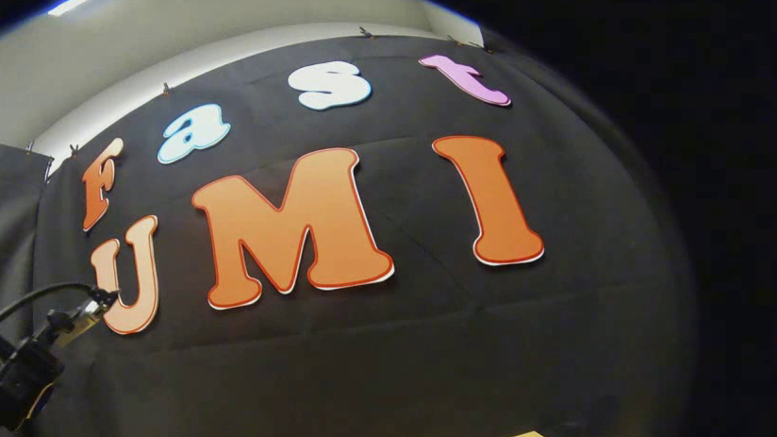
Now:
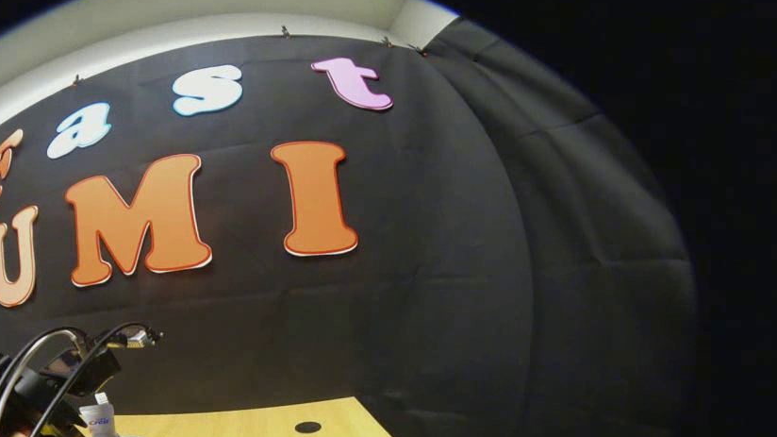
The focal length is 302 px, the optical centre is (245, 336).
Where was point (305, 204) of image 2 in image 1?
[484, 204]
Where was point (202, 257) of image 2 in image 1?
[382, 268]
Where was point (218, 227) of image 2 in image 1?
[395, 232]
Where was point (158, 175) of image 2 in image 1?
[310, 171]
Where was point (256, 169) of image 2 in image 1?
[419, 165]
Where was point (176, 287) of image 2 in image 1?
[348, 307]
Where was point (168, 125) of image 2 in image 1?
[300, 120]
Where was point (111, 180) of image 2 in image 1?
[250, 180]
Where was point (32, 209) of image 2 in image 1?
[150, 219]
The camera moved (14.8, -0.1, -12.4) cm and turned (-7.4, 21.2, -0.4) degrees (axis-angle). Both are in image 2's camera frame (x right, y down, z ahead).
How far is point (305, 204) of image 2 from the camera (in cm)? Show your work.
Match in image 1: (484, 204)
Lens distortion: too large to triangulate
Depth ≈ 57.3 cm
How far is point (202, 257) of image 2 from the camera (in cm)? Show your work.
Match in image 1: (382, 268)
Lens distortion: too large to triangulate
Depth ≈ 62.4 cm
